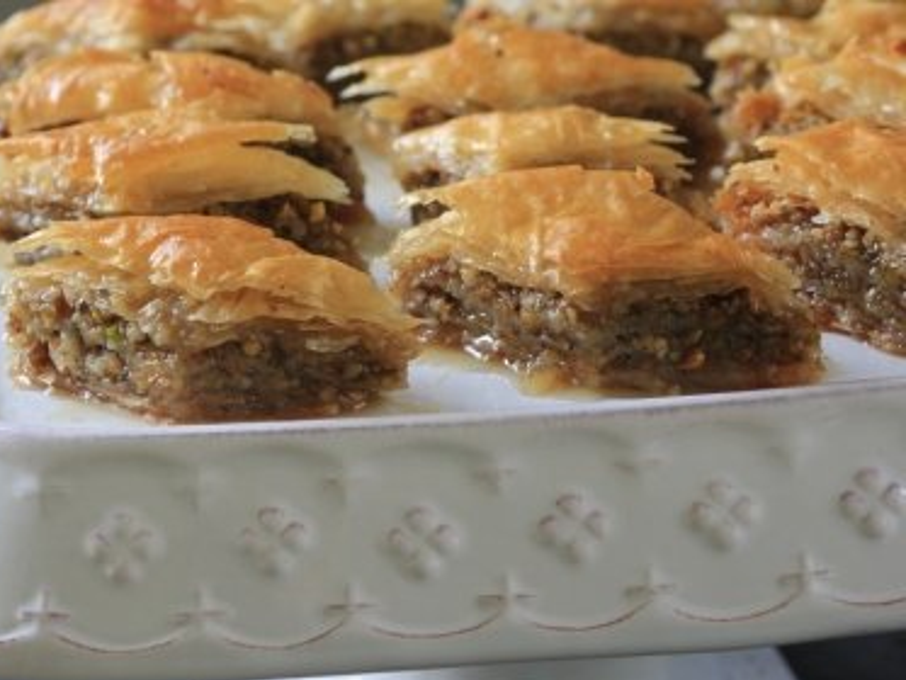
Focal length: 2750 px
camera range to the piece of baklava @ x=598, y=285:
35 cm
